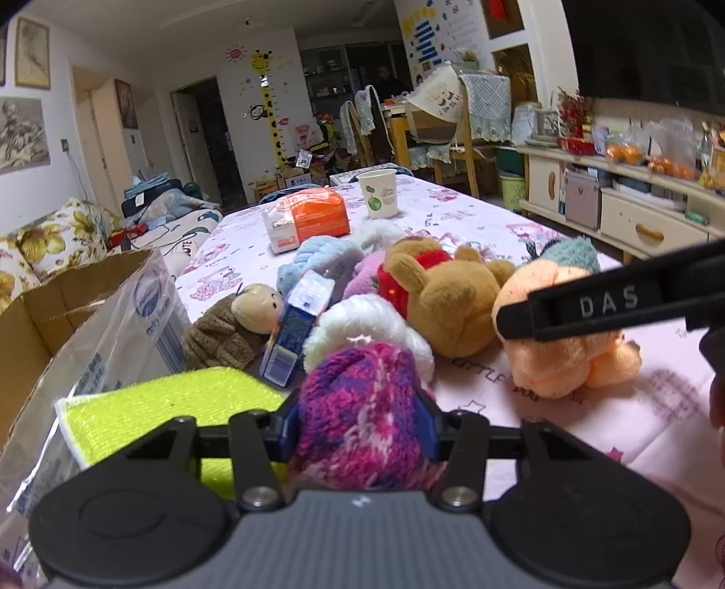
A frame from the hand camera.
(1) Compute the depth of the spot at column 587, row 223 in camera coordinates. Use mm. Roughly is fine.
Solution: approx. 1149 millimetres
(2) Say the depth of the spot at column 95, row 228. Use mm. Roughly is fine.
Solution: approx. 1135 millimetres
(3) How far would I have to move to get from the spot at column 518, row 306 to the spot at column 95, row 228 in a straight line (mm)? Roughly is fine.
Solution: approx. 1656 millimetres
